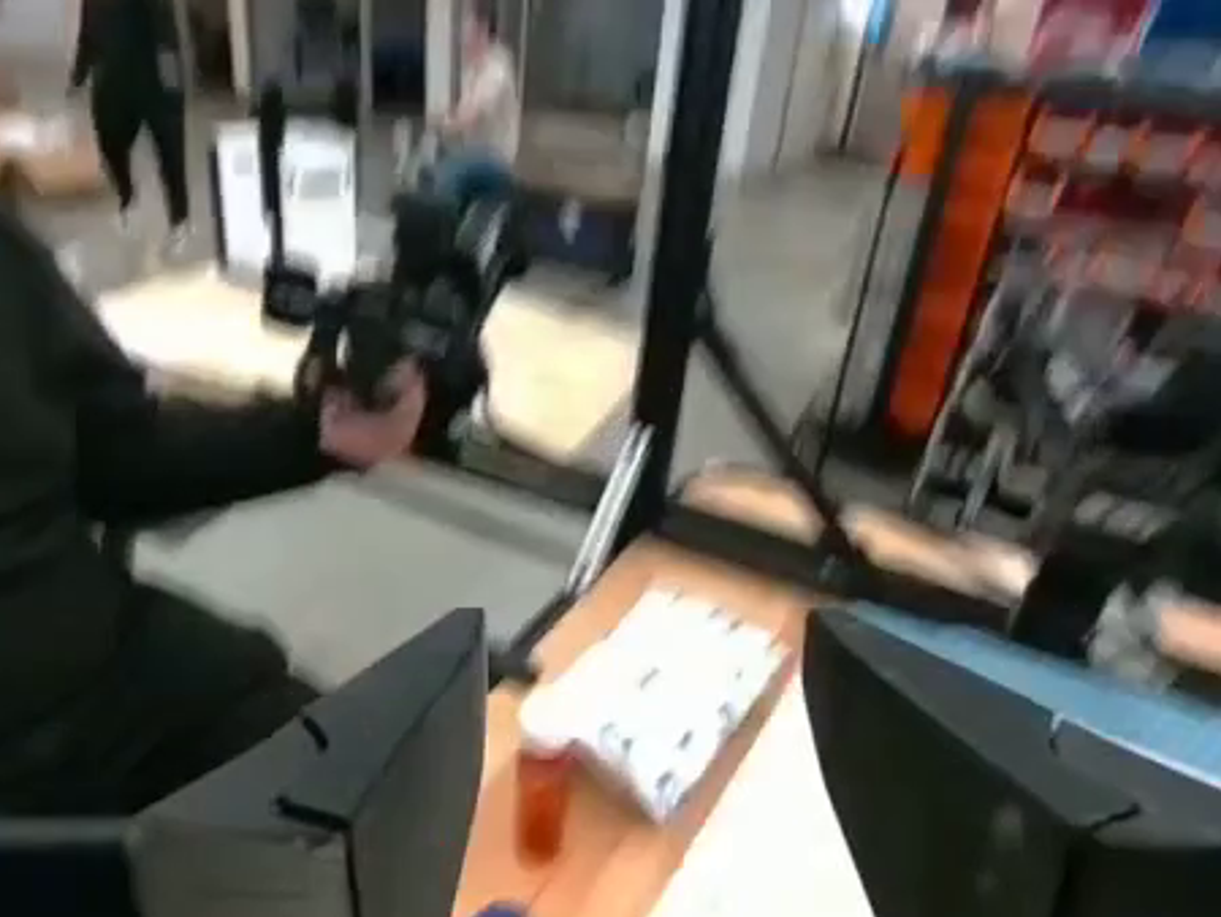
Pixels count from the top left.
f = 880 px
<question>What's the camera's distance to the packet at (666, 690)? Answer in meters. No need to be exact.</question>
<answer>Approximately 0.59 m.</answer>
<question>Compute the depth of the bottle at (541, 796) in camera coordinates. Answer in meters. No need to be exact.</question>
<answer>Approximately 0.51 m.</answer>
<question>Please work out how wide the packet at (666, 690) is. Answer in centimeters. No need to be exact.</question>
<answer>Approximately 11 cm.</answer>
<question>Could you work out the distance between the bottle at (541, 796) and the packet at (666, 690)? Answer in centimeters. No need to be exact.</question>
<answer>Approximately 12 cm.</answer>
